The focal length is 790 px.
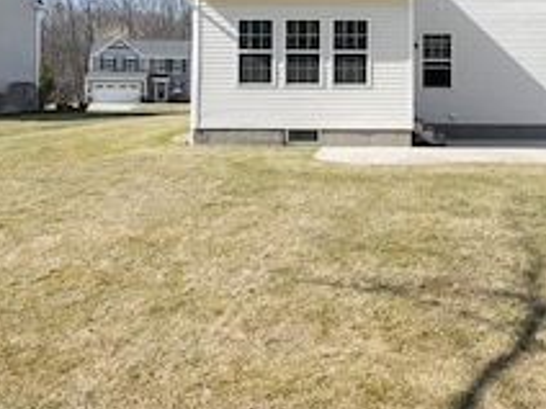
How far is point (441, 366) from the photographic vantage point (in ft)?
17.8

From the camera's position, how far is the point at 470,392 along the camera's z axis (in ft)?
16.6

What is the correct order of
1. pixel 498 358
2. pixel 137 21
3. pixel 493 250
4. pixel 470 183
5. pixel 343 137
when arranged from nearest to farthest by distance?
pixel 498 358, pixel 493 250, pixel 470 183, pixel 343 137, pixel 137 21

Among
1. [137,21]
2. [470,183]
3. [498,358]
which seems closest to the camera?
[498,358]

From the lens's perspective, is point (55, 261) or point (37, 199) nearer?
point (55, 261)

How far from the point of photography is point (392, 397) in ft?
16.7

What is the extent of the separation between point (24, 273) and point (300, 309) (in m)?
2.74

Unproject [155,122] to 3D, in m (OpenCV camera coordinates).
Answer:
(-3.46, -2.59, 24.84)

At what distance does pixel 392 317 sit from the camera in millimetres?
6204

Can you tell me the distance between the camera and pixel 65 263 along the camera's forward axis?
7914 millimetres

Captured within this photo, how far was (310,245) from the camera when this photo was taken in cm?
797

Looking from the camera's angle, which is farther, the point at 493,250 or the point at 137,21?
the point at 137,21

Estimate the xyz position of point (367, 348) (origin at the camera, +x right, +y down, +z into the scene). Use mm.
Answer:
(696, 1012, 5768)

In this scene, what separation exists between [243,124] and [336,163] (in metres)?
3.60

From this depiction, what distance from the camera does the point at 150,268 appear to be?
765 cm

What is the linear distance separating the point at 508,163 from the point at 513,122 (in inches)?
202

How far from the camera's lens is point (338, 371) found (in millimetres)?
5481

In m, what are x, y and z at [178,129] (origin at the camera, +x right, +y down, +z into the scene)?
(-2.18, -1.85, 19.57)

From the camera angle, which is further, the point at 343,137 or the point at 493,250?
the point at 343,137

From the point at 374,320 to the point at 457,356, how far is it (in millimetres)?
838

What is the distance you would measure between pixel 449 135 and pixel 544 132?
2150 mm

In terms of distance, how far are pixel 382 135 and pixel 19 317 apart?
32.2ft

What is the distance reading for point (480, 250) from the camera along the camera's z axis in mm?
7485
